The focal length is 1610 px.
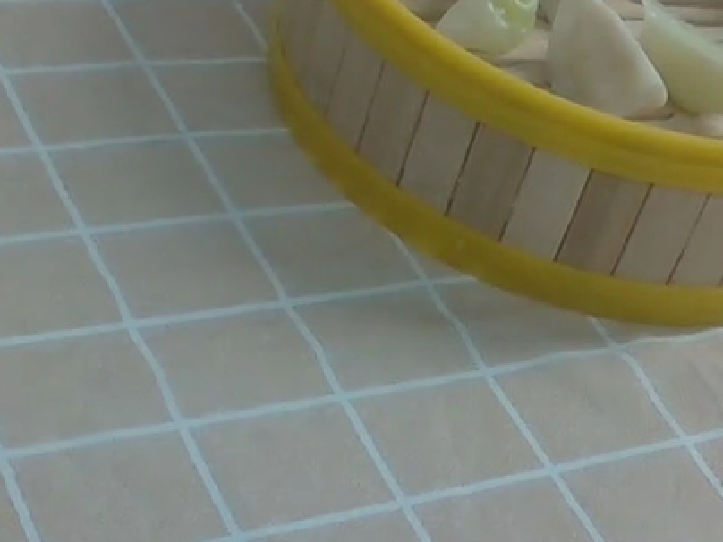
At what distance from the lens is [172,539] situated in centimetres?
40.1

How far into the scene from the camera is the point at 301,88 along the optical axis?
539mm

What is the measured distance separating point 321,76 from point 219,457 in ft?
0.493

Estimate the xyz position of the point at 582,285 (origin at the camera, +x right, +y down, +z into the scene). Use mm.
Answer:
(69, 5, 506)

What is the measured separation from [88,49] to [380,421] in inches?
7.32

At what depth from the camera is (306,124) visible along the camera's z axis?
0.536 m

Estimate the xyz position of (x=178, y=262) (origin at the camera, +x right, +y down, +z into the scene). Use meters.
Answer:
(-0.055, -0.003, 0.483)

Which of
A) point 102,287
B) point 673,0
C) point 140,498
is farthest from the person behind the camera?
point 673,0

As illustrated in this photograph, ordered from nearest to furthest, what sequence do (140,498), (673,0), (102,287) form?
(140,498)
(102,287)
(673,0)

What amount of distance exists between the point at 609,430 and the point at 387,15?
0.463 feet

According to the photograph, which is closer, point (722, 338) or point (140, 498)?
point (140, 498)

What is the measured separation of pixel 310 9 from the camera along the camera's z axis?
527 millimetres

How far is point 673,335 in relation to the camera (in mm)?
521

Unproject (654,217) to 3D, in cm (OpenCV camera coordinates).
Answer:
(8.8, -1.6, 48.8)

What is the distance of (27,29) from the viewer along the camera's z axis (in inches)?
21.99

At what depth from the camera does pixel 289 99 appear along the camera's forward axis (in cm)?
54.8

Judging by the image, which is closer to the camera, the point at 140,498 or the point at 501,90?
the point at 140,498

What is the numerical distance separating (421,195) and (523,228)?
0.112ft

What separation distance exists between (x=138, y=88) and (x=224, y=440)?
163mm

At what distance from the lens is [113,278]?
1.542 ft

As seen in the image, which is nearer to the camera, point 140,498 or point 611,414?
point 140,498

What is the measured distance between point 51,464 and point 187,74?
0.194m

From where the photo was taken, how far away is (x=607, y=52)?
1.764 feet
